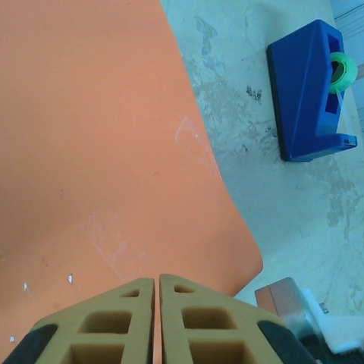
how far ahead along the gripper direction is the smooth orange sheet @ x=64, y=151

0.115 m

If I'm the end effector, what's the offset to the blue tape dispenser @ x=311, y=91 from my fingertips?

Right 0.179 m, up 0.016 m, forward 0.278 m

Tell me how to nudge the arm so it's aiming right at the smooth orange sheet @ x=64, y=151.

Left 0.060 m, up 0.003 m

